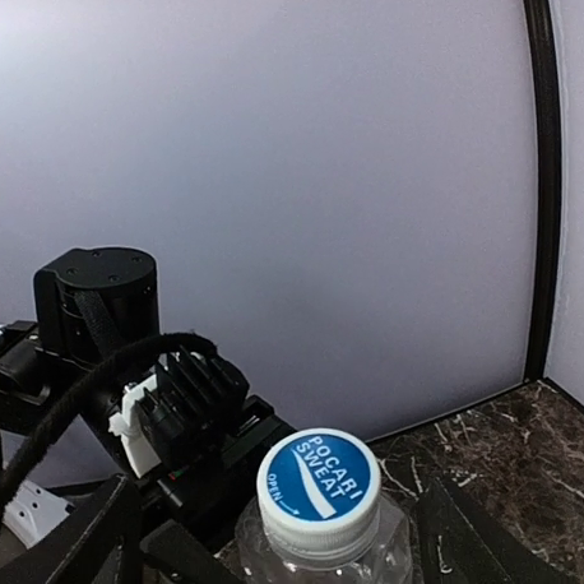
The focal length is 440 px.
### What's the fingertip-to-target distance if the target is the bottle at pixel <319, 525>?
1.1 centimeters

